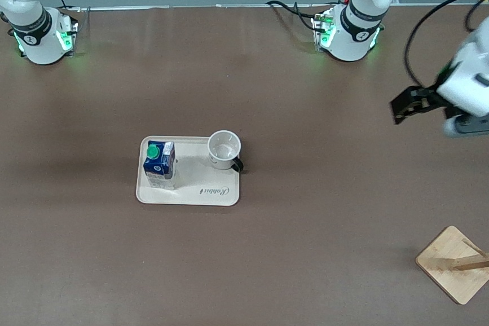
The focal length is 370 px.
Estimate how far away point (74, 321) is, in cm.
99.2
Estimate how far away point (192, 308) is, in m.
0.997
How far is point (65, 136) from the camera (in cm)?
119.1
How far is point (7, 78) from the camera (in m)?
1.268
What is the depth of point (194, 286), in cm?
102.0
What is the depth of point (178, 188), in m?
1.115
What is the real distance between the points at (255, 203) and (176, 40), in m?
0.639
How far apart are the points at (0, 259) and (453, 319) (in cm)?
124.0
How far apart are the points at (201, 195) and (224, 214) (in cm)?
8.9
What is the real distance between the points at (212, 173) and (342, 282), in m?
0.472
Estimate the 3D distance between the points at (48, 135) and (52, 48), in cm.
29.9
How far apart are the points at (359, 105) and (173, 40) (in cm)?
65.8
